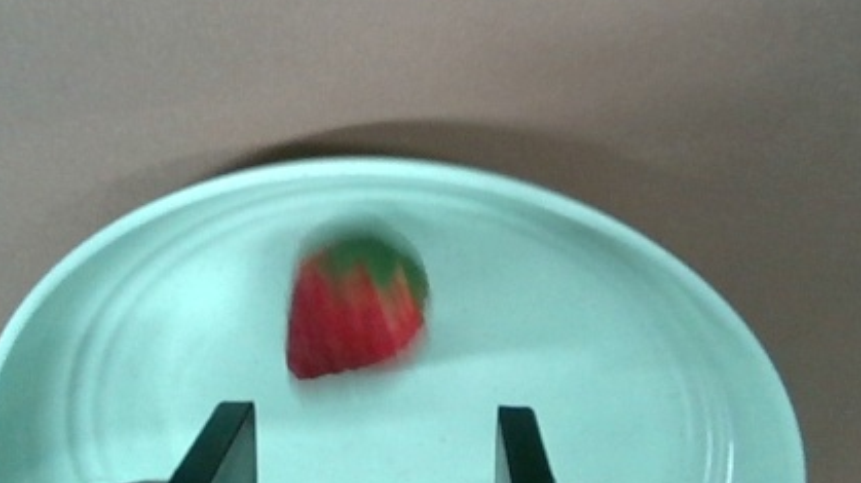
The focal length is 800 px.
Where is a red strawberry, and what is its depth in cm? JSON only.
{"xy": [360, 288], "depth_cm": 18.6}
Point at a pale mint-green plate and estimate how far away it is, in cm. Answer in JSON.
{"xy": [566, 315], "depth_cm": 19.1}
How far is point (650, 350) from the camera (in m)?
0.191
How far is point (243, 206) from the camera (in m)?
0.176
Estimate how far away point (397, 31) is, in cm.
16.8
